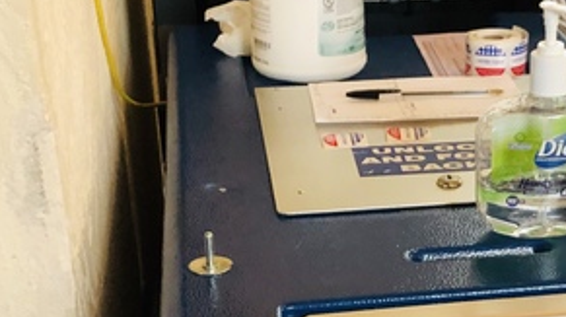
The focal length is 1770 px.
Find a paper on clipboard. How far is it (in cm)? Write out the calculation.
Pixel: (409, 98)
Endpoints: (312, 104), (526, 82)
Apparent size = √((526 − 312)² + (104 − 82)²) = 215 px
Real size ≈ 21.1 cm
Depth = focal length × real size ÷ apparent size = 1770 × 21.1 ÷ 215 = 173.7 cm
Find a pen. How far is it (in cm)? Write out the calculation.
Pixel: (415, 94)
Endpoints: (345, 94), (500, 90)
Apparent size = √((500 − 345)² + (94 − 90)²) = 155 px
Real size ≈ 15.4 cm
Depth = focal length × real size ÷ apparent size = 1770 × 15.4 ÷ 155 = 175.9 cm
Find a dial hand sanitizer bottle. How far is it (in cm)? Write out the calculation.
Pixel: (547, 150)
Endpoints: (539, 236), (563, 4)
Apparent size = √((563 − 539)² + (236 − 4)²) = 233 px
Real size ≈ 19.4 cm
Depth = focal length × real size ÷ apparent size = 1770 × 19.4 ÷ 233 = 147.4 cm
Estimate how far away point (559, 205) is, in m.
1.474
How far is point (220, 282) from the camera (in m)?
1.392
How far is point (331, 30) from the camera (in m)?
1.783
